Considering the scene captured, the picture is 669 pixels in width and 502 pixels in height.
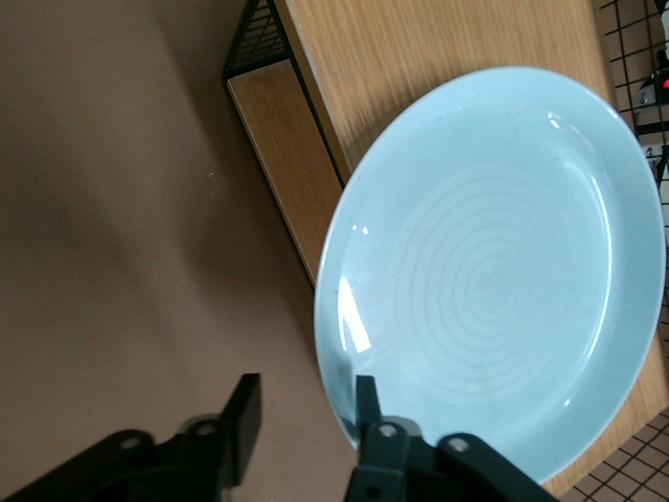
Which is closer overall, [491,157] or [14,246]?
[491,157]

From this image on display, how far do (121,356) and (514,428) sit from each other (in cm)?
25.4

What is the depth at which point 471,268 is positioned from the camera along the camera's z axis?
181 mm

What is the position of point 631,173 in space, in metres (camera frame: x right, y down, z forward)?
(0.142, -0.038, 0.193)

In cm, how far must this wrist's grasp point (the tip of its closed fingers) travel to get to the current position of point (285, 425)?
19.2

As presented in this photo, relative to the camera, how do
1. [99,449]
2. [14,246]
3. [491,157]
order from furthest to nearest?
1. [14,246]
2. [491,157]
3. [99,449]

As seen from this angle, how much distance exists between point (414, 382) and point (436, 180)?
0.289ft

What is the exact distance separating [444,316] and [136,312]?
215mm

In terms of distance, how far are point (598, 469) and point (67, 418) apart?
22.44 inches

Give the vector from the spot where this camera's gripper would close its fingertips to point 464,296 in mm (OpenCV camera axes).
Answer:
(68, -40, 18)

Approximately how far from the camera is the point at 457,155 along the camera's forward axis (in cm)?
17.1

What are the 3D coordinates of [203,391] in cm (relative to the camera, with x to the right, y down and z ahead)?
(-10.2, 10.6, 30.6)

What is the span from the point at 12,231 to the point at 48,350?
0.081m

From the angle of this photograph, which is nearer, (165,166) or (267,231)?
(165,166)

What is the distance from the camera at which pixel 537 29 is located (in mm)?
186

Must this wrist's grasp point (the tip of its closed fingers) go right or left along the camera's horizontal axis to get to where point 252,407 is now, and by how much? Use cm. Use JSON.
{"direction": "left", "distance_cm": 2.0}

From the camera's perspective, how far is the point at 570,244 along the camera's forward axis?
0.202m

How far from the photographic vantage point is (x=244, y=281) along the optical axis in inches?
12.11

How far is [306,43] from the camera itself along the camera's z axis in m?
0.146

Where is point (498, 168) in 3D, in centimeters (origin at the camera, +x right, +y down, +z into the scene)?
(7.2, -3.7, 18.0)

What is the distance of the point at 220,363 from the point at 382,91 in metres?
0.236

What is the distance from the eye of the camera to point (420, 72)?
6.50 inches

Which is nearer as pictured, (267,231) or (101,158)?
(101,158)

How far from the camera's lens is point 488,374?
0.636 ft

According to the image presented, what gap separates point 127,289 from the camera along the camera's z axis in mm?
279

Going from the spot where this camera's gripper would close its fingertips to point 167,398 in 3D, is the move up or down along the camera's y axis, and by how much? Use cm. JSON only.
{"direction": "down", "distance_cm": 4.9}

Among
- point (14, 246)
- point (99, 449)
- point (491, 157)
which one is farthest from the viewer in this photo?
point (14, 246)
